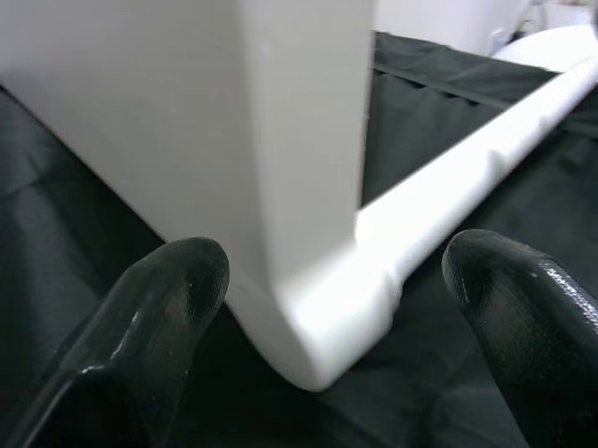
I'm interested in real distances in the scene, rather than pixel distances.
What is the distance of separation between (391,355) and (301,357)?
3.8 centimetres

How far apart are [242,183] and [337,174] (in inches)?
1.06

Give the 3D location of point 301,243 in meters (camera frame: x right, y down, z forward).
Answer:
(-0.001, 0.006, 0.112)

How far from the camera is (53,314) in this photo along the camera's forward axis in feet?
0.50

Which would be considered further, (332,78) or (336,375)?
(336,375)

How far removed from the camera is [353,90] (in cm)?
9.5

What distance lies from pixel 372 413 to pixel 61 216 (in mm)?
185

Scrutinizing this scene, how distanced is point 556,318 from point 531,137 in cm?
21.3

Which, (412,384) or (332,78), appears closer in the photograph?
(332,78)

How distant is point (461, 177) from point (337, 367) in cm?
11.6

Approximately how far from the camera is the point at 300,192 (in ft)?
0.33

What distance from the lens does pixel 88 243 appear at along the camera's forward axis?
19.0 centimetres

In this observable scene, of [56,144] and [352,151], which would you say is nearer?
[352,151]

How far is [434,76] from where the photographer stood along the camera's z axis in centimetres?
37.5

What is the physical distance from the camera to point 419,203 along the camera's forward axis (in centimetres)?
16.7

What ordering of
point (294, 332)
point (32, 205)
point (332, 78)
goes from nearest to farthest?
point (332, 78) < point (294, 332) < point (32, 205)

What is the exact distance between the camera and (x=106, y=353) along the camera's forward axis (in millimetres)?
56

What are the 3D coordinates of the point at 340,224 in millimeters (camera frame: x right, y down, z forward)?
(11, 0, 119)

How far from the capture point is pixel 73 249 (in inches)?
7.23

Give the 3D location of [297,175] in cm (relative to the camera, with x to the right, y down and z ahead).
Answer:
(-0.2, -1.3, 9.8)

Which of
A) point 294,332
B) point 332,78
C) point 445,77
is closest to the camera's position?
point 332,78

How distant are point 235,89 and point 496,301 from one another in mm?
72

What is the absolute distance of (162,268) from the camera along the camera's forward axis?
7.3 centimetres
